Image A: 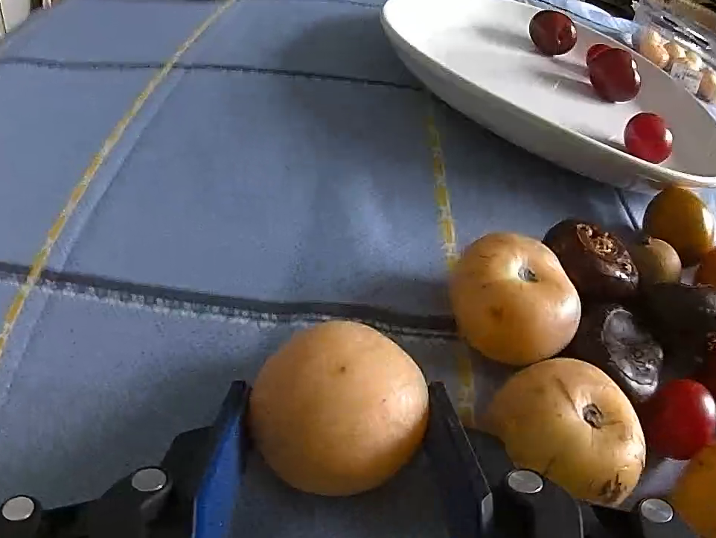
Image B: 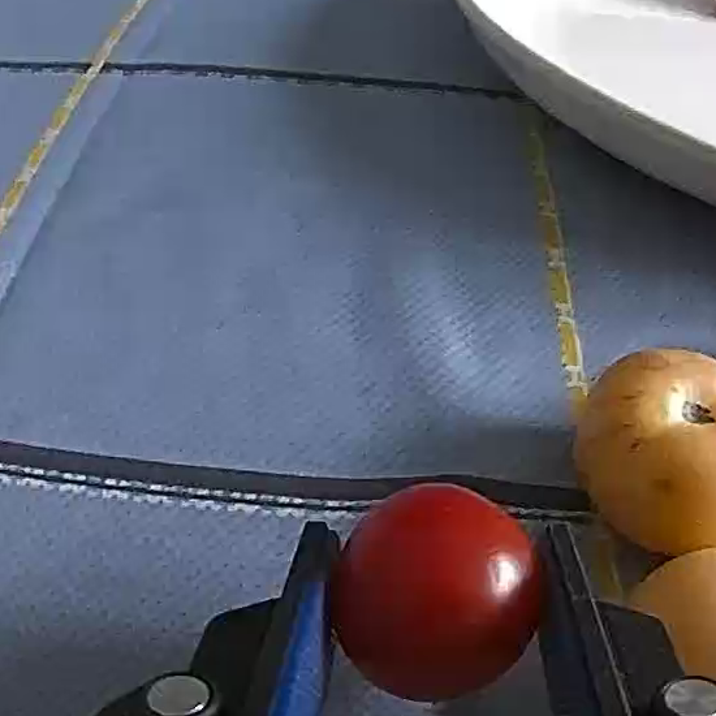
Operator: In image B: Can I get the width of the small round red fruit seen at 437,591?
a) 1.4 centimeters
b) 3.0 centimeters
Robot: b) 3.0 centimeters
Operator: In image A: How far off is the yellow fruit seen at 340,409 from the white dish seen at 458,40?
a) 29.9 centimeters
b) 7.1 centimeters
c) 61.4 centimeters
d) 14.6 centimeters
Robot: a) 29.9 centimeters
